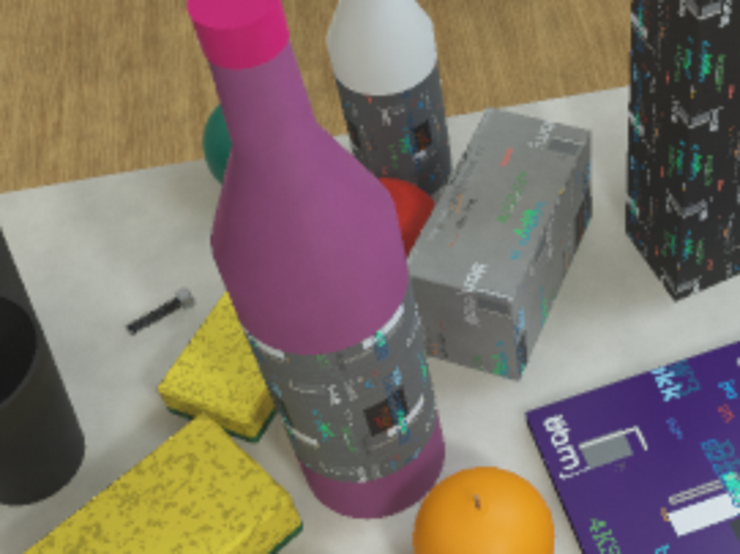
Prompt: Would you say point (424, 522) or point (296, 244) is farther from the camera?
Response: point (424, 522)

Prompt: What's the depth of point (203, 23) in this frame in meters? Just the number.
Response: 0.404

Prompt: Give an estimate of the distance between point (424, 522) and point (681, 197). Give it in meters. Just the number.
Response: 0.211

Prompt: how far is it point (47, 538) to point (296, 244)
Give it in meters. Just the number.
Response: 0.234

